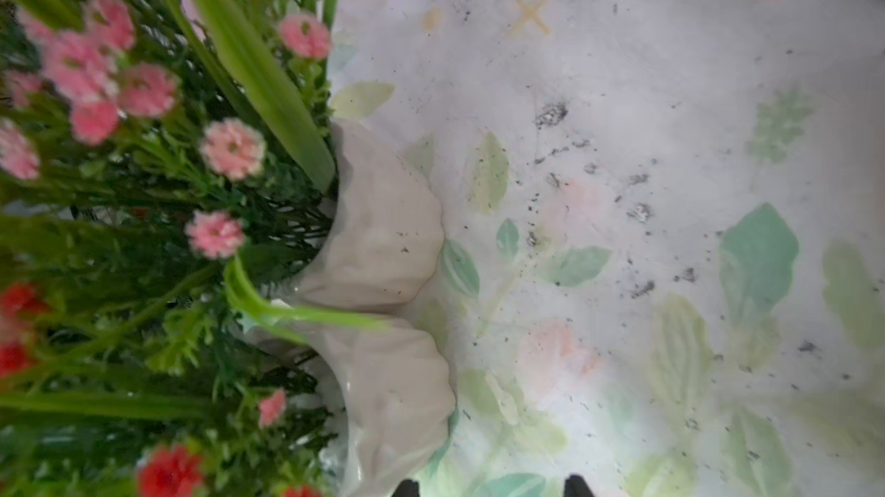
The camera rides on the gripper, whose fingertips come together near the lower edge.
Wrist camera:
If the end effector wanted to touch the pink plant at [214, 232], how should it shift along each of its own axes (centimeters)? Format: JSON Count right and down and forward as positive.

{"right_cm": -5.9, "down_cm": -6.3, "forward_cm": 1.1}

sideways and vertical correction to aim the gripper at the potted gypsophila at [164, 148] (centimeters)? Format: JSON Positive means right and down.

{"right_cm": -8.4, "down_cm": -7.7}

From the tips of the fingers, how far forward along the approach axis is the potted gypsophila at [164, 148] (centimeters)? Format: JSON

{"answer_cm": 3.5}

